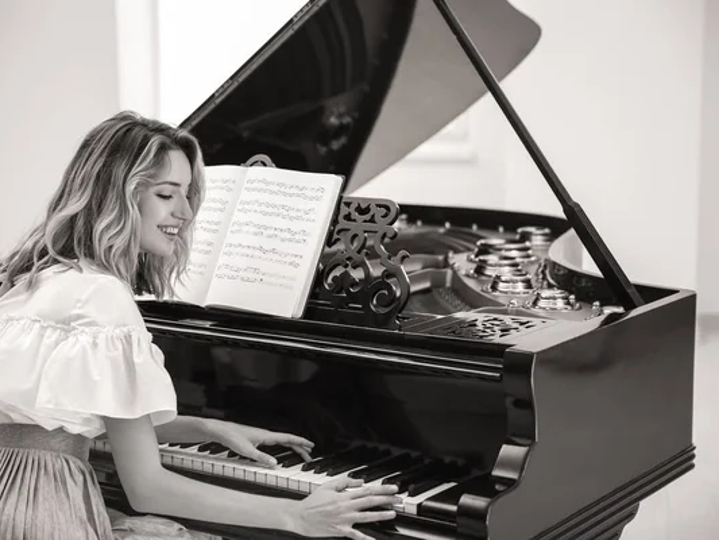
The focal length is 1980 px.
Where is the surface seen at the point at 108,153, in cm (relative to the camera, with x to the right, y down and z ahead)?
(-48, -22, 374)

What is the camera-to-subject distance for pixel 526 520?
11.6ft

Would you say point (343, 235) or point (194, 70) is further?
point (194, 70)

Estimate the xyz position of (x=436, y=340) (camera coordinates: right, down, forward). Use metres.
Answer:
(0.15, 0.14, 3.78)

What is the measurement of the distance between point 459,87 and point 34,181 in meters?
7.86

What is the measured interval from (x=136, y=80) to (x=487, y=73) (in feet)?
31.2

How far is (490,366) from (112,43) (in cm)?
1026

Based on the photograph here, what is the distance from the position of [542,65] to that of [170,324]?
8429 millimetres

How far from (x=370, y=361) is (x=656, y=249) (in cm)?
863

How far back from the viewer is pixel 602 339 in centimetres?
394

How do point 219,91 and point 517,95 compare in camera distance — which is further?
point 517,95

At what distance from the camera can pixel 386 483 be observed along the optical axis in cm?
369

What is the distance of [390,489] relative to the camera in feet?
11.6

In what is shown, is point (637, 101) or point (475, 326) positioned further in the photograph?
point (637, 101)

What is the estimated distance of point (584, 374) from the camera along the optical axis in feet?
12.6

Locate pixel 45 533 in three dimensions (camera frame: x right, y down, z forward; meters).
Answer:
(-0.56, 0.47, 3.52)

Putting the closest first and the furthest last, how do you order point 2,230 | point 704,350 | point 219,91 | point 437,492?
1. point 437,492
2. point 219,91
3. point 704,350
4. point 2,230

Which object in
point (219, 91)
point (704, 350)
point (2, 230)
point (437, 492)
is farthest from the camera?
point (2, 230)

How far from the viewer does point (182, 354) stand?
15.1 feet

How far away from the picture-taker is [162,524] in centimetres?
384

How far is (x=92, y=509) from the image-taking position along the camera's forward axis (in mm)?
3676

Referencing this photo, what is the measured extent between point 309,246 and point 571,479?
0.80 metres

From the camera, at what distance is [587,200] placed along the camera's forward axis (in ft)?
41.3
